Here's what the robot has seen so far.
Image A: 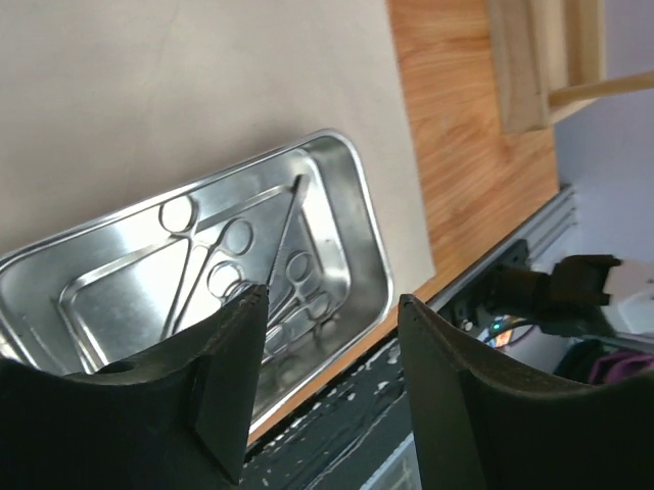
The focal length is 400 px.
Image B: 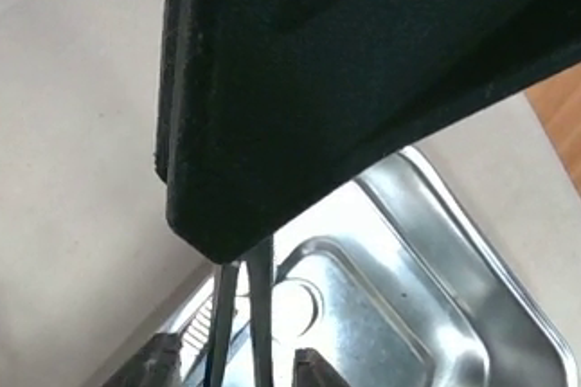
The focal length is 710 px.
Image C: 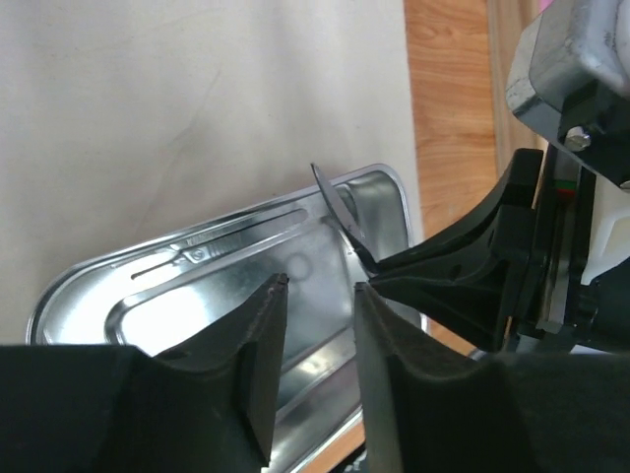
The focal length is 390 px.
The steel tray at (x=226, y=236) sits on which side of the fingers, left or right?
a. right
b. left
b.
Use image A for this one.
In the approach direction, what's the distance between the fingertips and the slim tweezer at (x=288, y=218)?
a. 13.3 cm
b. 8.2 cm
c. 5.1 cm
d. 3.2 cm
a.
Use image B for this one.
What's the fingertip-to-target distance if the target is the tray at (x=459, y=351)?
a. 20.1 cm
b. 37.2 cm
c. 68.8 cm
a.
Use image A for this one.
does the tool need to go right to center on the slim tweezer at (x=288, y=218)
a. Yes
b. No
b.
